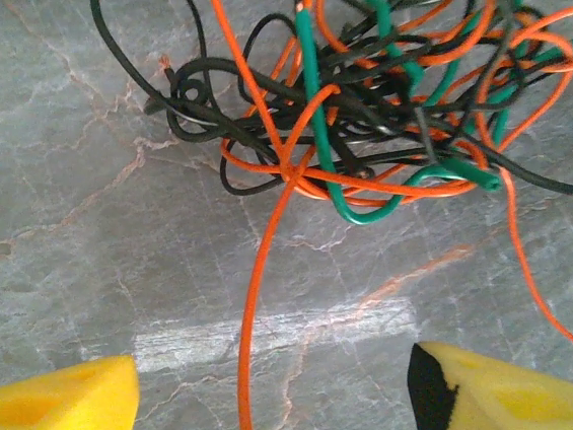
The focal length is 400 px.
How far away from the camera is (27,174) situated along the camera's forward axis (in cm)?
12.4

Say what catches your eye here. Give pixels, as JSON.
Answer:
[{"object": "cables", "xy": [373, 103]}]

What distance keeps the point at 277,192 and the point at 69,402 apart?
94mm

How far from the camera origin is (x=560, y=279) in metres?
0.18

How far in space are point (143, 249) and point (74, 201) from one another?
2.8 cm

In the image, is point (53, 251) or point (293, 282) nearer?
point (53, 251)

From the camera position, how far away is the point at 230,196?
14.1cm

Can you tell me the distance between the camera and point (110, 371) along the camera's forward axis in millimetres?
79

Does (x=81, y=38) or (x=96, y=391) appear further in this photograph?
(x=81, y=38)

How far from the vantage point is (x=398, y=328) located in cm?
16.8

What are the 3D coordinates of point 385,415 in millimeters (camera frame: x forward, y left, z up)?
(174, -43, -87)

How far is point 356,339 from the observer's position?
164 mm

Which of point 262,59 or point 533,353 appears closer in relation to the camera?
point 262,59

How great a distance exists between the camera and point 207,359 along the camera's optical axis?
0.15 metres

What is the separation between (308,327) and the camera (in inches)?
6.21

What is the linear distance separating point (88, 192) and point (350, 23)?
10.4cm

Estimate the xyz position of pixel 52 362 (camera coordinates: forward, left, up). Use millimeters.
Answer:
(136, 83, -52)
